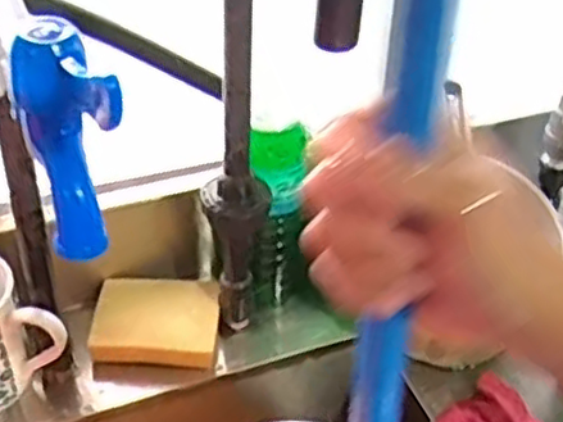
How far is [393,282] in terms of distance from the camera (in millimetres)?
312

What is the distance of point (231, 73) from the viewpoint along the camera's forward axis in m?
0.569

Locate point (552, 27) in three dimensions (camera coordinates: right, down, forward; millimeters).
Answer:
(229, -155, 716)

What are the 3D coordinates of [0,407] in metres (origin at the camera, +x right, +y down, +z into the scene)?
(-0.213, 0.149, 0.659)

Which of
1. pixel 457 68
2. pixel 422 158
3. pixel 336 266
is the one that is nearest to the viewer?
pixel 422 158

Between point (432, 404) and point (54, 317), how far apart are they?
0.985 ft

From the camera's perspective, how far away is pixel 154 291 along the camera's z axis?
722 mm

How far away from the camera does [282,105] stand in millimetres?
677

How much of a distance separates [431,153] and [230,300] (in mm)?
439

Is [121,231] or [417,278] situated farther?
[121,231]

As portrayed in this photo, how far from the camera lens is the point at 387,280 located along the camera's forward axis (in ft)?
1.023

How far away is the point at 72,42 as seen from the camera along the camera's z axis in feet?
1.023

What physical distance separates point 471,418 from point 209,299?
0.233 metres

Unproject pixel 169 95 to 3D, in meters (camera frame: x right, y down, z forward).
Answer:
(-0.107, -0.111, 0.824)

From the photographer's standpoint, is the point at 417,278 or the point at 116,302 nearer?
the point at 417,278

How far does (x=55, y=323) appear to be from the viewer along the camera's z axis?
629mm

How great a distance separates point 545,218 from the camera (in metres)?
0.704

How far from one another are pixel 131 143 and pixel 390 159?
0.587 metres

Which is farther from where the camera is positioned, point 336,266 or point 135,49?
point 135,49

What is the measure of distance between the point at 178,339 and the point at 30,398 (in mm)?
129

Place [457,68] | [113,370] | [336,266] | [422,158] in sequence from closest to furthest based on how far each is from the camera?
1. [422,158]
2. [336,266]
3. [113,370]
4. [457,68]

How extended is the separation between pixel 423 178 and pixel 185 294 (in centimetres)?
46.0

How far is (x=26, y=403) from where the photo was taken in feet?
2.276
